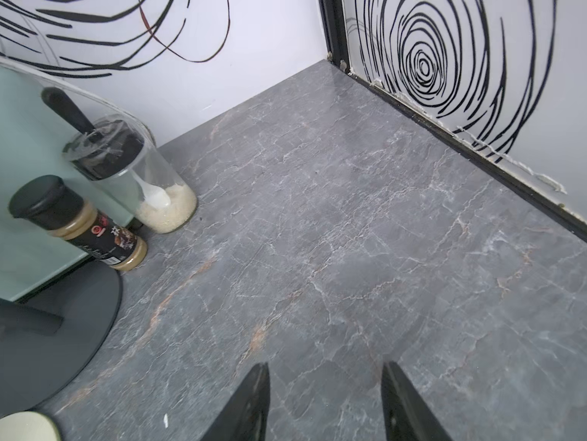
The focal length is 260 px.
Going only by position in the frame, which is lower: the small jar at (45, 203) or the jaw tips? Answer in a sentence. The jaw tips are lower in the frame.
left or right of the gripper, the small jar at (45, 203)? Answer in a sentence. The lateral correction needed for the small jar at (45, 203) is to the left.
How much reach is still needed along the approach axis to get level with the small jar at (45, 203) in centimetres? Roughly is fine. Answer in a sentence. Projected onto the approach axis, the distance from the fingertips to the small jar at (45, 203) comes to 13 cm.
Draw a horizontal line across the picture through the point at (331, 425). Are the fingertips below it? No.
